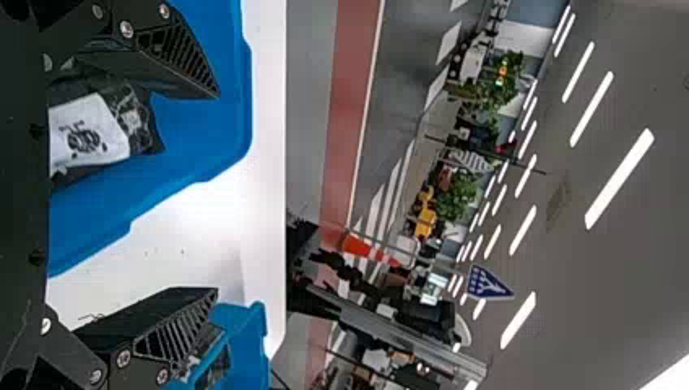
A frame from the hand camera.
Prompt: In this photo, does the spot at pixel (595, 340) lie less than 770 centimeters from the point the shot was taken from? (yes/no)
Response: Yes.

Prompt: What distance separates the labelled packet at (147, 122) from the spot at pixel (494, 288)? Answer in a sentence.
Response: That's roughly 399 centimeters.

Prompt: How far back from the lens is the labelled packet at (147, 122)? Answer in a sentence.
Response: I'd say 31 centimeters.

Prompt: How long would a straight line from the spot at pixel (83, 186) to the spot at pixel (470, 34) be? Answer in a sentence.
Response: I get 1124 centimeters.

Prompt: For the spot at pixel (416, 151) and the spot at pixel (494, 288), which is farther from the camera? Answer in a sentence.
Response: I think the spot at pixel (416, 151).

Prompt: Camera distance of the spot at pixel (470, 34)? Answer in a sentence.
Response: I'd estimate 988 centimeters.

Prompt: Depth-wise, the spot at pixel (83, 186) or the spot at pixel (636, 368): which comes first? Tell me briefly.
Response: The spot at pixel (83, 186), I think.

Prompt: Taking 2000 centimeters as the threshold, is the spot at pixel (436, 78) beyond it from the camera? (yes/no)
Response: No.

